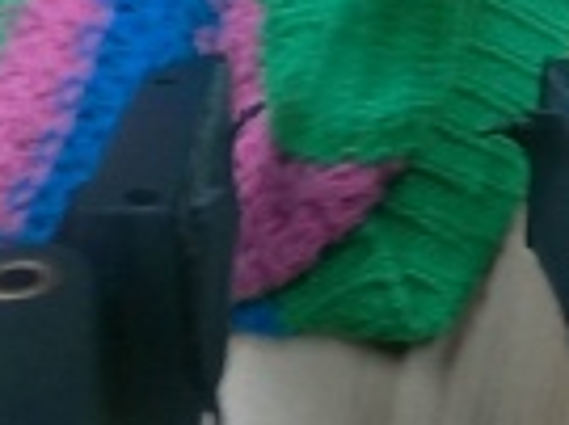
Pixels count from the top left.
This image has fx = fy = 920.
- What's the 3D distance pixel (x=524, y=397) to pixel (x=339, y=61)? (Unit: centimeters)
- 4.7 cm
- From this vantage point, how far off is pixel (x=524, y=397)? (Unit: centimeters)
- 10.9 cm
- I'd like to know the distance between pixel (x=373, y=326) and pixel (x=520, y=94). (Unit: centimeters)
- 3.6 cm
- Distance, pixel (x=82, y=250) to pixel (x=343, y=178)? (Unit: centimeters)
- 4.5 cm
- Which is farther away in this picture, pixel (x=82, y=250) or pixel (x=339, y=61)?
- Pixel (x=339, y=61)
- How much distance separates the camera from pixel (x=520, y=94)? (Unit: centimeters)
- 11.9 cm
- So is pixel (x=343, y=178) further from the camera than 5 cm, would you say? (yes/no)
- Yes
